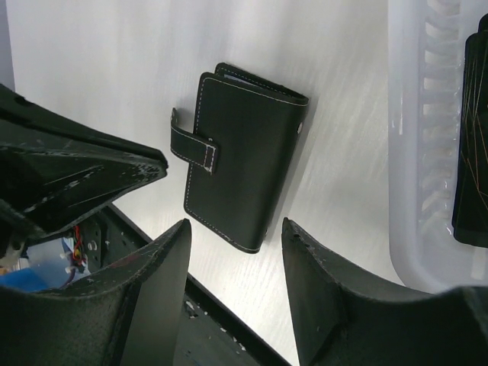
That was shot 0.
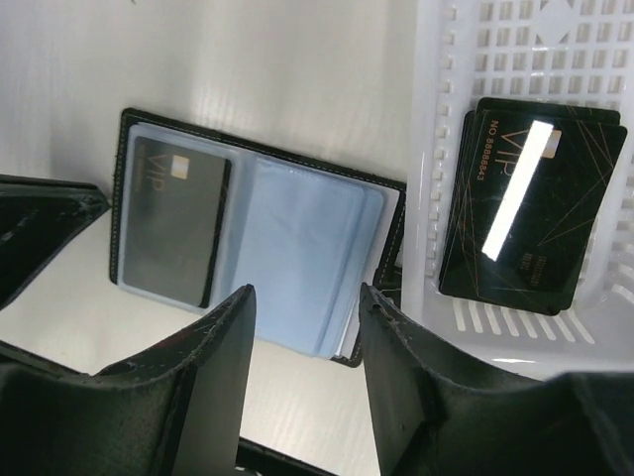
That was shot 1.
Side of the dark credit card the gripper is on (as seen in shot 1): right
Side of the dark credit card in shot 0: right.
